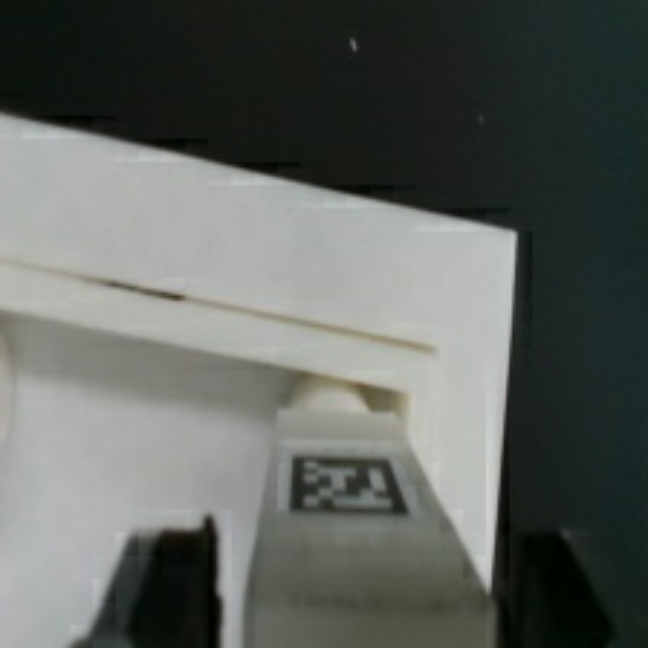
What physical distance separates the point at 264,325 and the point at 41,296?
5.6cm

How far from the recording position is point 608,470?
0.524ft

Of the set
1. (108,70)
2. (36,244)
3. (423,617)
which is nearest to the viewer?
(423,617)

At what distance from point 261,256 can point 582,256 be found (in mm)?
110

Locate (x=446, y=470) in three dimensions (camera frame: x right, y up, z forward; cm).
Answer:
(3.2, -2.3, 12.5)

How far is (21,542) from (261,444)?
0.253 ft

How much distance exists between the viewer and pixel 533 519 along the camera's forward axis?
0.159 meters

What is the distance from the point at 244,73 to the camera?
0.474 feet

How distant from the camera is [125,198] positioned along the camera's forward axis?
116mm

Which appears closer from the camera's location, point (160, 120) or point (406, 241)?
point (406, 241)

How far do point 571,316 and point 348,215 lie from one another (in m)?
0.086

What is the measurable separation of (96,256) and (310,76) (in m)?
0.070

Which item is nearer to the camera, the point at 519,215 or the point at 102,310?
the point at 102,310

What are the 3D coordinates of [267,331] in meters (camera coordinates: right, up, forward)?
(-0.016, -0.002, 0.120)

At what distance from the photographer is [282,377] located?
147mm

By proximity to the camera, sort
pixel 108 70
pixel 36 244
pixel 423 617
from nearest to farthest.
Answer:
pixel 423 617 < pixel 36 244 < pixel 108 70

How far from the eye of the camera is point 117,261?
11.7 cm

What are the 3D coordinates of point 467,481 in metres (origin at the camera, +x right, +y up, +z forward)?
(0.038, -0.025, 0.126)

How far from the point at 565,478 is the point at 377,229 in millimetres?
90

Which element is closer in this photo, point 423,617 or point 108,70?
point 423,617

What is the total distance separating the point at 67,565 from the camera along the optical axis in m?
0.145

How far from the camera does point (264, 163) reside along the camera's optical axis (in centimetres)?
14.6

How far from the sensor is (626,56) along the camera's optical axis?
153mm
